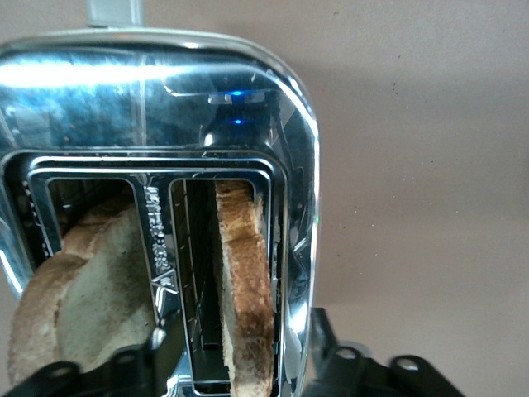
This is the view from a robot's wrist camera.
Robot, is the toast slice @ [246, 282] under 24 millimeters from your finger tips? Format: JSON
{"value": false}
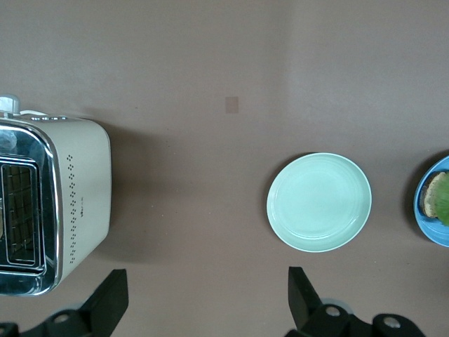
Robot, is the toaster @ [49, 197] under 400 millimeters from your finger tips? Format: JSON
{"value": true}
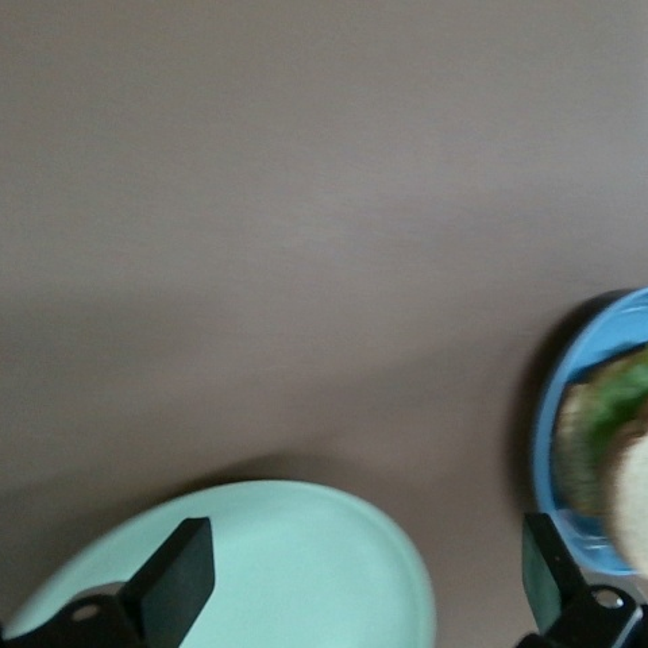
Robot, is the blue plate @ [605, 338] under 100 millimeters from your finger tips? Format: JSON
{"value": false}
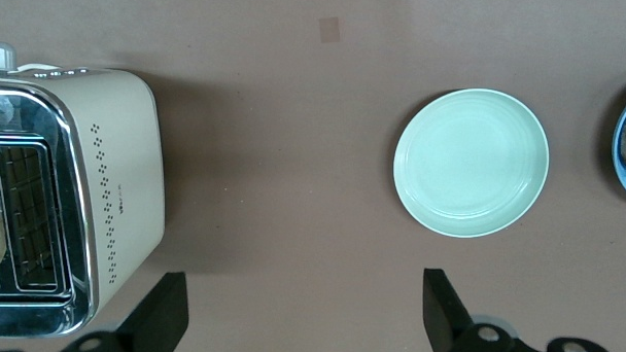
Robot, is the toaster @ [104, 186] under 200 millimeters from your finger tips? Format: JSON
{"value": false}
